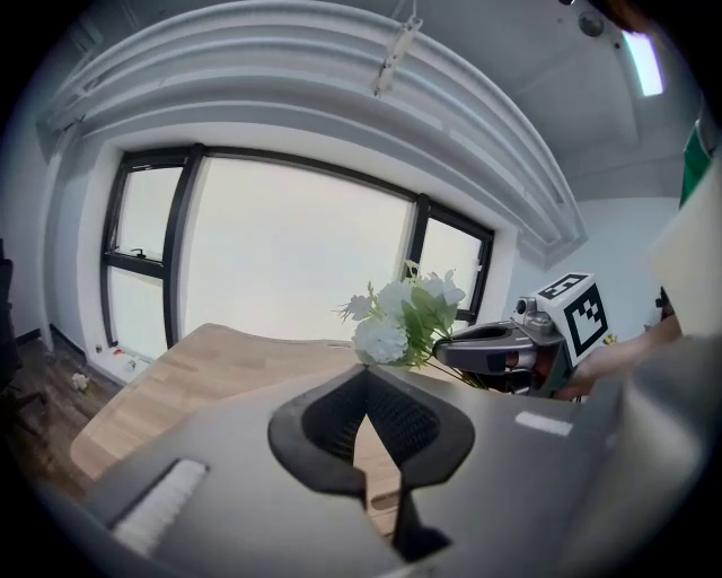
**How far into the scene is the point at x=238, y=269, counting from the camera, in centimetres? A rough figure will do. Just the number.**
98

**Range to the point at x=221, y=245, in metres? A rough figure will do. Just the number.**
0.92

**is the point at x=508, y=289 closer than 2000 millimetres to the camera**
Yes

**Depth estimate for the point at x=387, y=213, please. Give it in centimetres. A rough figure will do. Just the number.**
121

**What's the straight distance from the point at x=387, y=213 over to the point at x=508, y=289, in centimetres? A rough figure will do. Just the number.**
125

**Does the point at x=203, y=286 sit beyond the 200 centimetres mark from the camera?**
No

